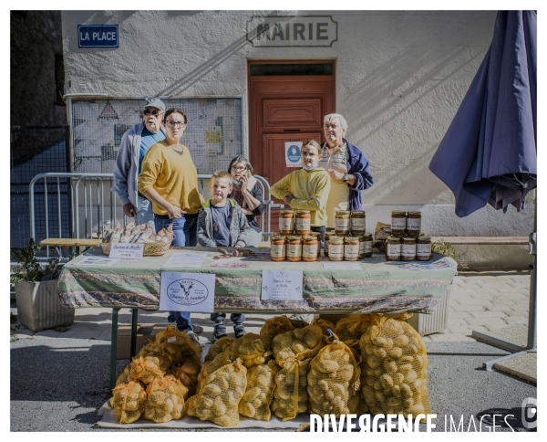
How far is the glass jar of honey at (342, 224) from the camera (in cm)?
408.6
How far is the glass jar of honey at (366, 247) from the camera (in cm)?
405.9
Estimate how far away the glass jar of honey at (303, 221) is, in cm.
404.7
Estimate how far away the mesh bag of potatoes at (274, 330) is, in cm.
404.3
